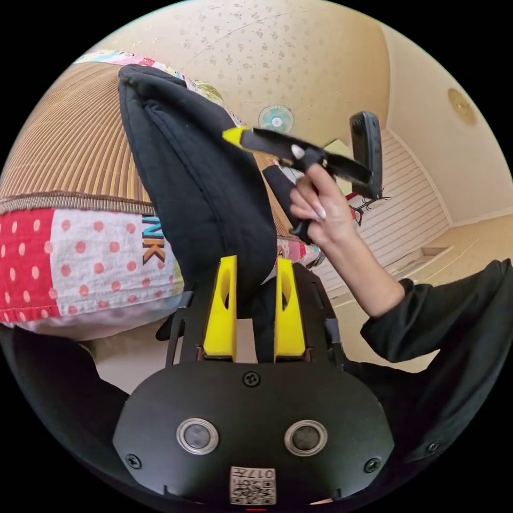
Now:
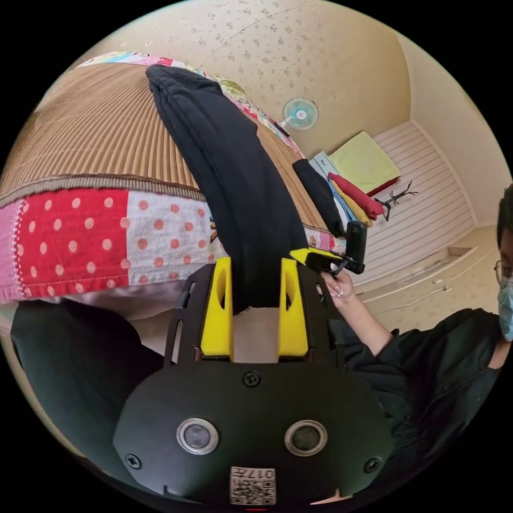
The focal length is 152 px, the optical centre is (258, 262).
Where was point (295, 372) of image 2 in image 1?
on the gripper
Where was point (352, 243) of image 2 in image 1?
moved
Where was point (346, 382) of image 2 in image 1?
on the gripper
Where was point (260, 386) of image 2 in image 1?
on the gripper
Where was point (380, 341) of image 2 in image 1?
moved
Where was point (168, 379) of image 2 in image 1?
on the gripper
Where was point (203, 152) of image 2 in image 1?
moved
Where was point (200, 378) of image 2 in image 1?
on the gripper
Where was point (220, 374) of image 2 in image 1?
on the gripper
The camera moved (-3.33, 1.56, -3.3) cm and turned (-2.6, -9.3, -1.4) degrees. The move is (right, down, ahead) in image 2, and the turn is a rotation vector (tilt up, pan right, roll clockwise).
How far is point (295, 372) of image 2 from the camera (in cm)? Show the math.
Match in image 1: it moves with the camera, so can't triangulate
Depth by eye ~ 4.8 cm
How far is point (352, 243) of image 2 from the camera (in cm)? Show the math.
Match in image 1: it moved, so can't triangulate
Depth by eye ~ 28.4 cm
